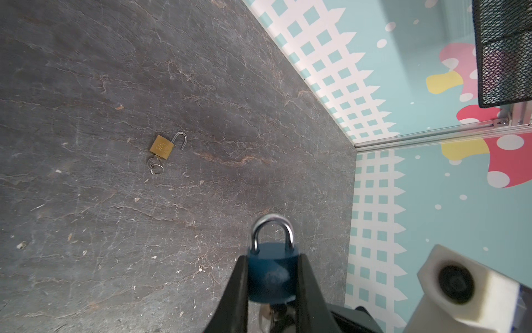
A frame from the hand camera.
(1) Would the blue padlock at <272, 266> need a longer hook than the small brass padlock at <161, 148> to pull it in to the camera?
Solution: no
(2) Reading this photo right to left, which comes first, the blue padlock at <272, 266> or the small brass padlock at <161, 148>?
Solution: the blue padlock
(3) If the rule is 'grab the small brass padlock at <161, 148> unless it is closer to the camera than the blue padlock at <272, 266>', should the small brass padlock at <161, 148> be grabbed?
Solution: yes
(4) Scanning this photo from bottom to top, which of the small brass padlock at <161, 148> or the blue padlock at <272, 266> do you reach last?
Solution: the small brass padlock
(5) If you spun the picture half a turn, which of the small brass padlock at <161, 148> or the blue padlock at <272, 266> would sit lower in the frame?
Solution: the small brass padlock
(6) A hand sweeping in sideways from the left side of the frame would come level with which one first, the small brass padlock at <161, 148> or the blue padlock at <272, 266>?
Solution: the small brass padlock
